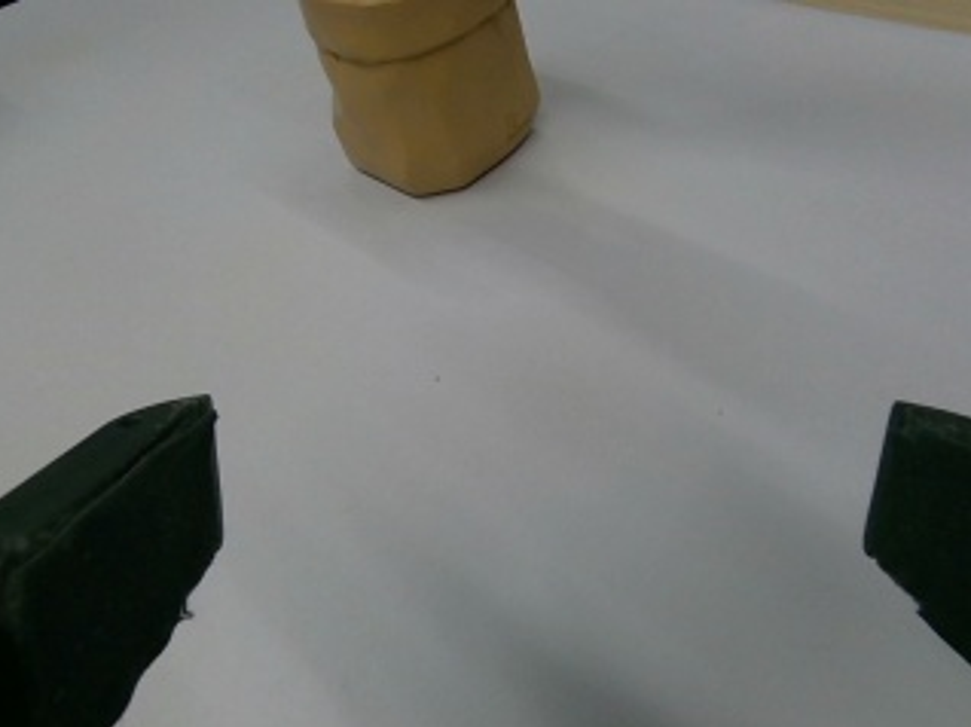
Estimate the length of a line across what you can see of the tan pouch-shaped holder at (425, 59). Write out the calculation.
Actual size ~ 8.0 cm
Edge pixels: (334, 97), (535, 97)
Size in pixels = 535 - 334 = 201 px
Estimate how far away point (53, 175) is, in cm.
32.6
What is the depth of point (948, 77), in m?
0.27
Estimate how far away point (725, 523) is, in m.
0.16
